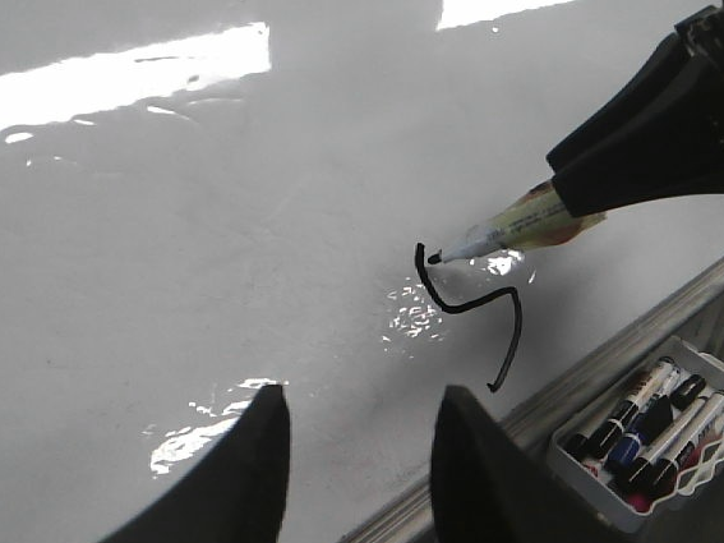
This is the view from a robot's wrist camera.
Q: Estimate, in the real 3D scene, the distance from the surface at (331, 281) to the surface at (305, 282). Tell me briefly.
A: Estimated: 1.3 centimetres.
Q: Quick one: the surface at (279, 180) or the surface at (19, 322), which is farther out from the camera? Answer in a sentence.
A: I think the surface at (279, 180).
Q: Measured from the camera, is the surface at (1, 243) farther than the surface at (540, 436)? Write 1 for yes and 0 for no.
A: 0
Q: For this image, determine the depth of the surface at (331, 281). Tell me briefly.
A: Close to 29.3 centimetres.
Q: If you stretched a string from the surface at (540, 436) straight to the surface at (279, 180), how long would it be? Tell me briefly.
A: ~18.6 centimetres
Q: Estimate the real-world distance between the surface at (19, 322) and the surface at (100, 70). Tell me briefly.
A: 10.8 centimetres
